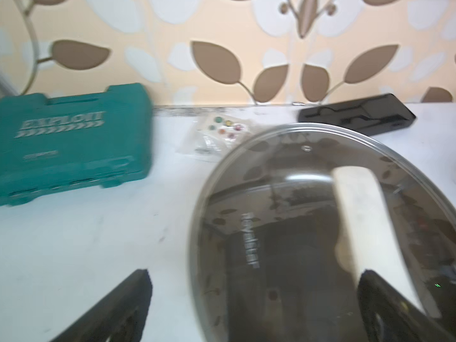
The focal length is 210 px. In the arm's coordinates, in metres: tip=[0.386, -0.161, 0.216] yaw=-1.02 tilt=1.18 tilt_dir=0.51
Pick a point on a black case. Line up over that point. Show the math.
Black case: at (356, 116)
Going straight down, the gripper lands at: (238, 326)
Gap right in the picture: about 0.235 m
Gap up in the picture: about 0.338 m
Picture right, in the arm's axes = (cos(yaw), sin(yaw)) = (cos(-1.02), sin(-1.02)) = (0.523, -0.852)
Picture up, in the arm's axes = (-sin(yaw), cos(yaw)) = (0.852, 0.523)
Move = gap right * picture right + gap up * picture up = 0.235 * (0.523, -0.852) + 0.338 * (0.852, 0.523) = (0.411, -0.023) m
Goal = tip + move = (0.386, -0.161) + (0.411, -0.023) = (0.797, -0.184) m
Distance to move = sqrt(0.411^2 + (-0.023)^2) = 0.412 m
Lined up to begin with (within 0.02 m)? 0.412 >= 0.02, so no
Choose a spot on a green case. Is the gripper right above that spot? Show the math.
Green case: at (56, 145)
Going straight down, the gripper lands at: (238, 326)
Gap right in the picture: about -0.286 m
Gap up in the picture: about 0.200 m
Picture right, in the arm's axes = (cos(yaw), sin(yaw)) = (cos(-1.02), sin(-1.02)) = (0.523, -0.852)
Picture up, in the arm's axes = (-sin(yaw), cos(yaw)) = (0.852, 0.523)
Move = gap right * picture right + gap up * picture up = -0.286 * (0.523, -0.852) + 0.200 * (0.852, 0.523) = (0.021, 0.348) m
Goal = tip + move = (0.386, -0.161) + (0.021, 0.348) = (0.407, 0.187) m
Distance to move = sqrt(0.021^2 + 0.348^2) = 0.349 m
Lined up (within 0.02 m)? 0.349 >= 0.02, so no
